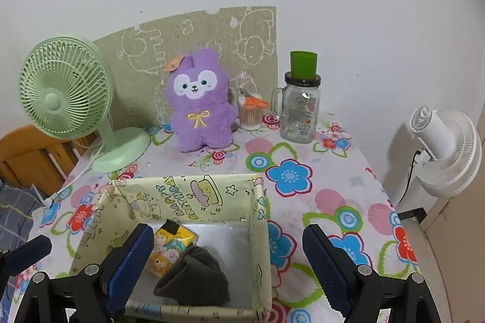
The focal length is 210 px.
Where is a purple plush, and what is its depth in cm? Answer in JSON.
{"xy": [200, 107], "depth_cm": 39.3}
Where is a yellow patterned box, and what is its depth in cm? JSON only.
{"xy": [261, 232], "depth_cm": 17.8}
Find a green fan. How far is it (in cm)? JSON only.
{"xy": [70, 97], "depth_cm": 26.2}
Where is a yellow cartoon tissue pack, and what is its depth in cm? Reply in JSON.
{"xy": [170, 251], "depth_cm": 23.4}
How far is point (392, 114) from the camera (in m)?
0.498
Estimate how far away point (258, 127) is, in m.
0.477
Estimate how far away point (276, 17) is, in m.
0.364
